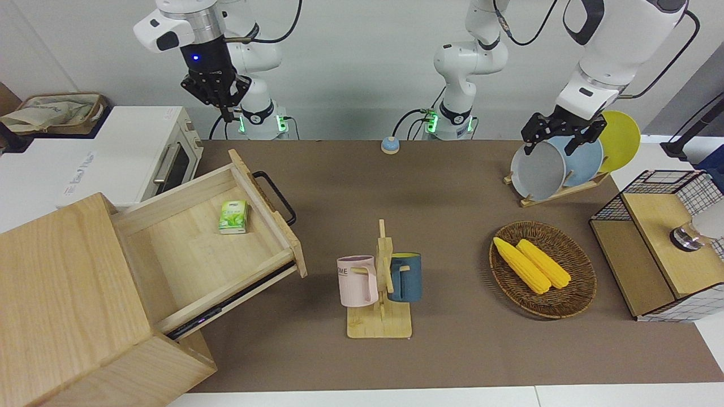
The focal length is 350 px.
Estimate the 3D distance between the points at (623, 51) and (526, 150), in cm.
26.1
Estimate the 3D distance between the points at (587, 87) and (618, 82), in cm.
4.2
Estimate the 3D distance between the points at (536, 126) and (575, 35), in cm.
16.7
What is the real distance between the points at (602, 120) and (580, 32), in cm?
19.8
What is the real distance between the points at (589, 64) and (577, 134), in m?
0.171
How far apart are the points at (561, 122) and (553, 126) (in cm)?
1.6
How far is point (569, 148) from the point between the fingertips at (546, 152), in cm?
4.5
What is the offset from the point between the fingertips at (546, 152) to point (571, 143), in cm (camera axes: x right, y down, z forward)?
4.4, -1.6, -1.9
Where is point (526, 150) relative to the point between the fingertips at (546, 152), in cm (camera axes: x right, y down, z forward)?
-5.2, -0.3, -1.6
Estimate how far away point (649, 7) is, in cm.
48.1
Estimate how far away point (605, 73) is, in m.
0.562
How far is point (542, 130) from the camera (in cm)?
72.0
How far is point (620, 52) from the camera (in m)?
0.530
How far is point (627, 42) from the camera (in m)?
0.516
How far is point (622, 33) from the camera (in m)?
0.514
